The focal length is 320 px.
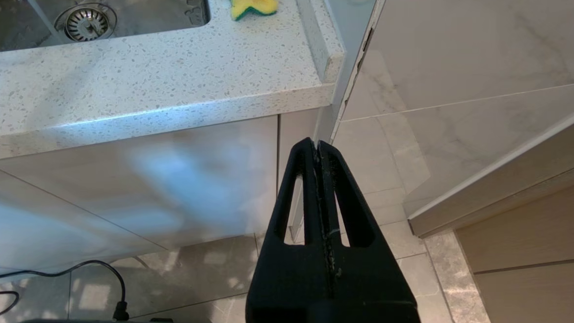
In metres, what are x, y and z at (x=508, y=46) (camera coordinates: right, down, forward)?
(0.189, -0.098, 0.268)

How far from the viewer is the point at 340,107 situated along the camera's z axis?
0.300 metres

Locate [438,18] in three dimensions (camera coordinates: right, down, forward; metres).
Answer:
(0.108, -0.101, 0.224)

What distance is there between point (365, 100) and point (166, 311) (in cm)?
77.4

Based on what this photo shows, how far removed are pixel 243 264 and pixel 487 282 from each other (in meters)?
0.629

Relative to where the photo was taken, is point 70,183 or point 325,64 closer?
point 325,64

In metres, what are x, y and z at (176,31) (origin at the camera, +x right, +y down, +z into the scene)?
(-0.122, -0.143, 0.346)

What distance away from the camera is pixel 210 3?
0.376 m

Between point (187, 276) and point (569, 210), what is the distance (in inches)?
33.51

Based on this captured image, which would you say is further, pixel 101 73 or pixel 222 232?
pixel 222 232

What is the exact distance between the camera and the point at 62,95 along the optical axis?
29.1cm

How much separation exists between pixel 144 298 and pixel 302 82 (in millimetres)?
779

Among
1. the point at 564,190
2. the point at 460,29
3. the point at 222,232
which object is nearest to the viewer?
the point at 460,29

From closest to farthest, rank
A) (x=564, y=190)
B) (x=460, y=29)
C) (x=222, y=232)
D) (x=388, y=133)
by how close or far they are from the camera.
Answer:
(x=460, y=29) < (x=388, y=133) < (x=564, y=190) < (x=222, y=232)

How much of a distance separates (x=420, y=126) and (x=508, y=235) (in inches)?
19.64

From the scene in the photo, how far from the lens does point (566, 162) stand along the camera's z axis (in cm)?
46.1

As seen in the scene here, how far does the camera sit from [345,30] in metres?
0.262

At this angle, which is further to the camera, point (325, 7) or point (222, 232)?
point (222, 232)

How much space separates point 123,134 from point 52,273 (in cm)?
79.3

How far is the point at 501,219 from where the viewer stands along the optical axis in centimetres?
70.0

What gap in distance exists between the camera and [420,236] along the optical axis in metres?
0.864

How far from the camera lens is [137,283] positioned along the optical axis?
0.836m

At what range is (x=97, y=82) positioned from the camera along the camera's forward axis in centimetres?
29.8
